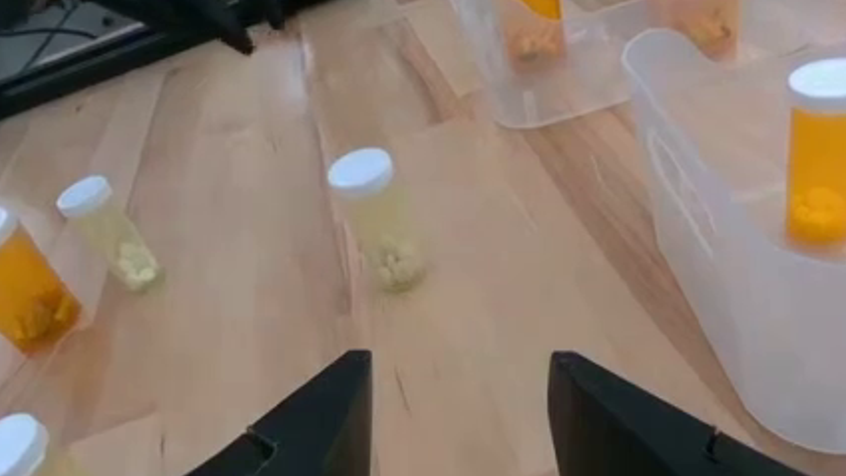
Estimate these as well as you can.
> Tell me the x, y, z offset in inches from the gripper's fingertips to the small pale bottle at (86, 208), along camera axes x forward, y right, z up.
(8.2, -6.7, 1.8)
